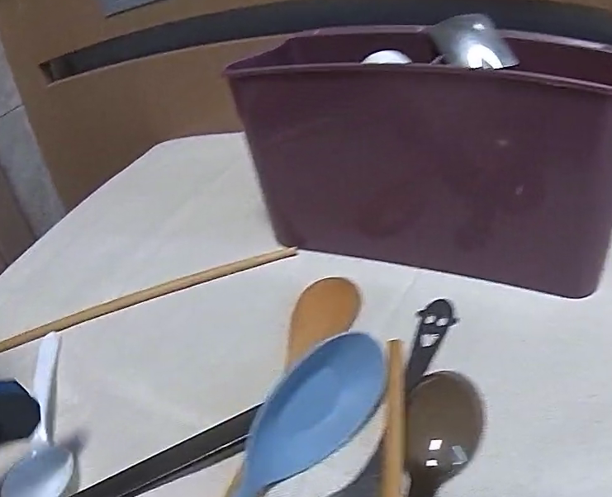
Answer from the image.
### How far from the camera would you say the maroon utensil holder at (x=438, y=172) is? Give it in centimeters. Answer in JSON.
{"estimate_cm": 21.5}

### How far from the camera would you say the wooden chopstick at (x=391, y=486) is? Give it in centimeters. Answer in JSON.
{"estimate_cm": 14.5}

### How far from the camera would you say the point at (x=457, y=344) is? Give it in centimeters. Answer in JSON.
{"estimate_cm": 20.4}

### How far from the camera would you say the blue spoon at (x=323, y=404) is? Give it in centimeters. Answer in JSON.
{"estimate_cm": 17.3}

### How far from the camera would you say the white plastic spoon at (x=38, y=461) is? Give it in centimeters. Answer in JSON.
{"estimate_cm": 18.3}

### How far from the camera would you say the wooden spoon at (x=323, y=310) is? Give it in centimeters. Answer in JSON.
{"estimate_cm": 22.9}

